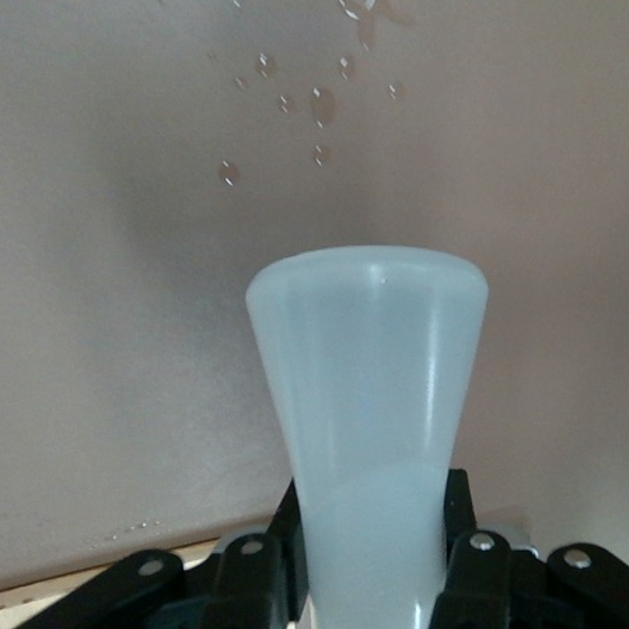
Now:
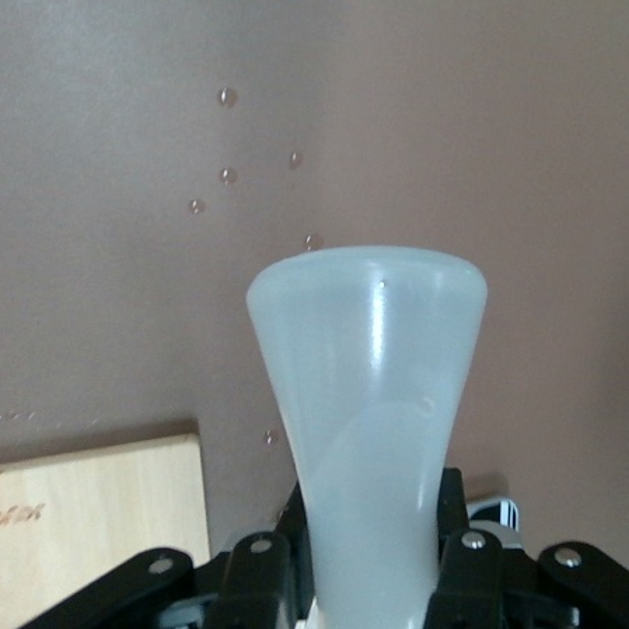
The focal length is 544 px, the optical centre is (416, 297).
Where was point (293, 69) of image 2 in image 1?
[392, 239]
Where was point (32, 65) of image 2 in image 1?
[155, 267]
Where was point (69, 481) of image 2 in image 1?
hidden
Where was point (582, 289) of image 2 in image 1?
[625, 383]
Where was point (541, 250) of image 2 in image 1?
[596, 358]
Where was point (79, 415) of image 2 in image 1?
[195, 518]
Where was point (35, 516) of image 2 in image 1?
hidden
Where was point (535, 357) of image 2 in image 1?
[573, 438]
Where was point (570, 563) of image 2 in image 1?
on the gripper
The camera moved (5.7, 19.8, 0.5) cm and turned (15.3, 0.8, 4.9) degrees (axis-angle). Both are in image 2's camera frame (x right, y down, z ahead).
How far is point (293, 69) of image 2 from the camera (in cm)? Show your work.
Match in image 1: (392, 239)
Lens distortion: small
With the camera's turn undone = (392, 239) rotated by (-15.3, -0.8, -4.9) degrees = (385, 388)
Parallax in y = 388 − 69 = 319 px
Pixels from centre = 388 − 297 = 91 px
Depth = (focal length × move down − pixels from centre × move ahead) / parallax = (544 × 19.8 − 91 × 0.5) / 319 = (10771.2 − 45.5) / 319 = 10725.7 / 319 = 33.6 cm
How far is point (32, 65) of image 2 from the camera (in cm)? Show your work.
Match in image 1: (155, 267)
Lens distortion: small
With the camera's turn undone = (155, 267) rotated by (-15.3, -0.8, -4.9) degrees = (143, 438)
Parallax in y = 438 − 65 = 373 px
Pixels from centre = 438 − 297 = 141 px
Depth = (focal length × move down − pixels from centre × move ahead) / parallax = (544 × 19.8 − 141 × 0.5) / 373 = (10771.2 − 70.5) / 373 = 10700.7 / 373 = 28.7 cm
